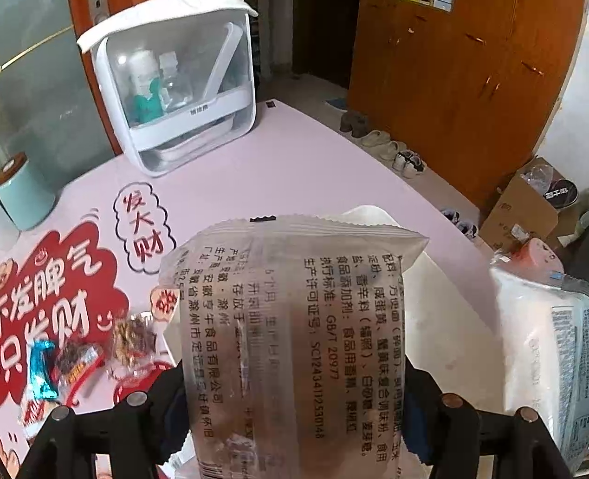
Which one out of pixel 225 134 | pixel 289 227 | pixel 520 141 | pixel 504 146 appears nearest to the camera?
pixel 289 227

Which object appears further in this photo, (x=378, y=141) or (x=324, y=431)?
(x=378, y=141)

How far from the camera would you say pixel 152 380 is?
25.1 centimetres

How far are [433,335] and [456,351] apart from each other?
3.4 cm

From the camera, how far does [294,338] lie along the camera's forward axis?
0.09m

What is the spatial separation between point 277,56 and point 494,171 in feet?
8.05

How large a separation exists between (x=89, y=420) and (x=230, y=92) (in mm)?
488

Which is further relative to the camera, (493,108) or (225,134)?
(493,108)

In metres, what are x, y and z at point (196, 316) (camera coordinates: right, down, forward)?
(-0.033, 0.025, 0.088)

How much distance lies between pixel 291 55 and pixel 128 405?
11.100ft

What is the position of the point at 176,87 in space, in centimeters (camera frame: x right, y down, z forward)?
(-18.7, -25.1, 38.9)

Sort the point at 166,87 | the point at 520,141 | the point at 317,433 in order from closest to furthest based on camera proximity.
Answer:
the point at 317,433 → the point at 166,87 → the point at 520,141

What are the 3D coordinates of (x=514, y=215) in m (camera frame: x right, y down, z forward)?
(1.107, -0.153, 1.128)

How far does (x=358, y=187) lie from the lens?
44.6cm

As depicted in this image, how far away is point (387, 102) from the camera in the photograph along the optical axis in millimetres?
1739

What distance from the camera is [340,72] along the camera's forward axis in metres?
2.48

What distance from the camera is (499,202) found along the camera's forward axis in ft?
3.89

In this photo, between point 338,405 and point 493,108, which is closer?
point 338,405

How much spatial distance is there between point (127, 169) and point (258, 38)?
8.744ft

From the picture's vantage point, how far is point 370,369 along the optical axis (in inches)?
3.26

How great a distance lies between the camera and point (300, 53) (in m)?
2.65

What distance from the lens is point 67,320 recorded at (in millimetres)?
285

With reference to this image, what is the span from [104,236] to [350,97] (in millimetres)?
2079
